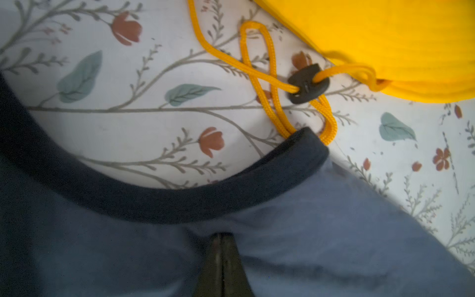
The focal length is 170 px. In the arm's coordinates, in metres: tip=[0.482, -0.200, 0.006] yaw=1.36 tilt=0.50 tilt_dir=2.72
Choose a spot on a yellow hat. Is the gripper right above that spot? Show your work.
Yellow hat: at (413, 38)
Where the gripper would land: (223, 241)
Gap right in the image ≈ 0.106 m
Gap up in the image ≈ 0.107 m
Image right, in the arm's axes = (cos(yaw), sin(yaw)) = (cos(1.36), sin(1.36)) = (0.209, 0.978)
Image up, in the arm's axes = (-sin(yaw), cos(yaw)) = (-0.978, 0.209)
Move = gap right * image right + gap up * image up = 0.106 * (0.209, 0.978) + 0.107 * (-0.978, 0.209) = (-0.082, 0.126) m
Target = tip + move = (0.482, -0.200) + (-0.082, 0.126) = (0.400, -0.074) m
Length of the move = sqrt((-0.082)^2 + 0.126^2) = 0.150 m
Lined up (within 0.02 m)? 0.150 >= 0.02, so no
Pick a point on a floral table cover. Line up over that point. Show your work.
Floral table cover: at (111, 73)
Where the gripper would land: (223, 241)
Gap right in the image ≈ -0.060 m
Gap up in the image ≈ 0.088 m
Image right, in the arm's axes = (cos(yaw), sin(yaw)) = (cos(1.36), sin(1.36)) = (0.209, 0.978)
Image up, in the arm's axes = (-sin(yaw), cos(yaw)) = (-0.978, 0.209)
Move = gap right * image right + gap up * image up = -0.060 * (0.209, 0.978) + 0.088 * (-0.978, 0.209) = (-0.099, -0.040) m
Target = tip + move = (0.482, -0.200) + (-0.099, -0.040) = (0.383, -0.240) m
Length of the move = sqrt((-0.099)^2 + (-0.040)^2) = 0.107 m
Lined up before the move (within 0.02 m)? 0.107 >= 0.02, so no
